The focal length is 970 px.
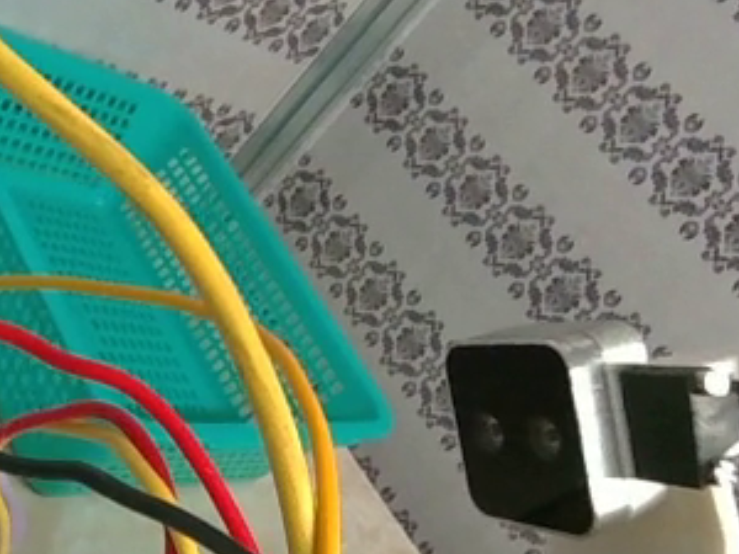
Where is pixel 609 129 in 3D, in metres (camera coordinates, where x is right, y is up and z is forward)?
(0.190, 0.117, 0.792)

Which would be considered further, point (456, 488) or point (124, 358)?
point (456, 488)

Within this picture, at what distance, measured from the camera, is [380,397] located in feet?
2.184

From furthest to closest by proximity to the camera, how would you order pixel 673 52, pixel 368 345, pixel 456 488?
pixel 368 345
pixel 456 488
pixel 673 52

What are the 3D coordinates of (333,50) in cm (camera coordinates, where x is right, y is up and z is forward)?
(-3.4, 20.6, 89.9)

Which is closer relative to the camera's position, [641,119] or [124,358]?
[124,358]

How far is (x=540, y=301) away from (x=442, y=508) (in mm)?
200

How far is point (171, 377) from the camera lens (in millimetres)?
687

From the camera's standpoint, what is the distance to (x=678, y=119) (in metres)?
0.765

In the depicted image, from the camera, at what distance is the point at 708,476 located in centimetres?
18.7

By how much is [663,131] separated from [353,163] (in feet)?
0.924

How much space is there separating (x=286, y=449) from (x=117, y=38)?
0.708 meters

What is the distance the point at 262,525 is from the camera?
0.649 meters

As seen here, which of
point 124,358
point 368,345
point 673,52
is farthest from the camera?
point 368,345

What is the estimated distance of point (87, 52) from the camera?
2.409 feet

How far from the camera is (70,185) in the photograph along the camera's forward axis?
76.6 cm

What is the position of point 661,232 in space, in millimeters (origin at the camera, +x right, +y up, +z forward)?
(225, 33, 767)

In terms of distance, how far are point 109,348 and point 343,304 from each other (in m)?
0.292

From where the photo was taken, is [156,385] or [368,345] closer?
[156,385]

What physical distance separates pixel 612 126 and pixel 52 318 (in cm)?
49.3

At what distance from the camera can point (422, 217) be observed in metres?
0.873

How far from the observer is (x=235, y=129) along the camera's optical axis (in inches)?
35.94

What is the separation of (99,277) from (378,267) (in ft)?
0.895
